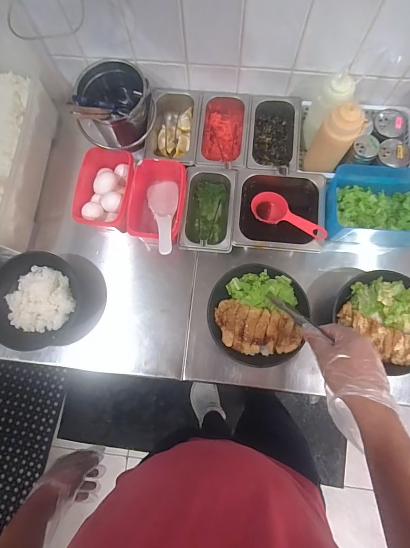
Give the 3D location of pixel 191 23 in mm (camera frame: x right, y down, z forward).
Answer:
(-23, -425, 557)

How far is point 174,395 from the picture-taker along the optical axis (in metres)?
1.360

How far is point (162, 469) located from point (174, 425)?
3.282ft

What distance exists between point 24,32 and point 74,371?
121.2 cm

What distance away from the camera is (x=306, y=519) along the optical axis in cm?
33.2

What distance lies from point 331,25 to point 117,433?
1456 millimetres

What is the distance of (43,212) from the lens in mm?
728

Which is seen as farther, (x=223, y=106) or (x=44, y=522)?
(x=223, y=106)

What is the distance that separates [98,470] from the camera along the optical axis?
0.680 meters

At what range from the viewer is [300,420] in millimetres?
1342

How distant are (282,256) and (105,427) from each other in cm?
109.5

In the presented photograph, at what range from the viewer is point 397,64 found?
58.1cm

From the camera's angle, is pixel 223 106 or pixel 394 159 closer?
pixel 394 159

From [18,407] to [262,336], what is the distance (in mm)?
1284

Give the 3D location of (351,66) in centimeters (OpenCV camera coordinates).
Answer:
(26.7, -37.6, 59.5)

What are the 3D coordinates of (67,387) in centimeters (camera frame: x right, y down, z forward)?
(-58.6, 48.4, 139.8)

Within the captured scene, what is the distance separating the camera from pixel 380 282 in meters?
0.603

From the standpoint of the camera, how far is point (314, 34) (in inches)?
21.71

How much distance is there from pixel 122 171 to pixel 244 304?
368 millimetres

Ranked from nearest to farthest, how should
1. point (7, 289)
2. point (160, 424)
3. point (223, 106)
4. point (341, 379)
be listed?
1. point (341, 379)
2. point (7, 289)
3. point (223, 106)
4. point (160, 424)

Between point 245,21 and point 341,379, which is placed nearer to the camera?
point 341,379

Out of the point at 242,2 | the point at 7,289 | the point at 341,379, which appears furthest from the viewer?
the point at 7,289

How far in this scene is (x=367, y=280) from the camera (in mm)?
612
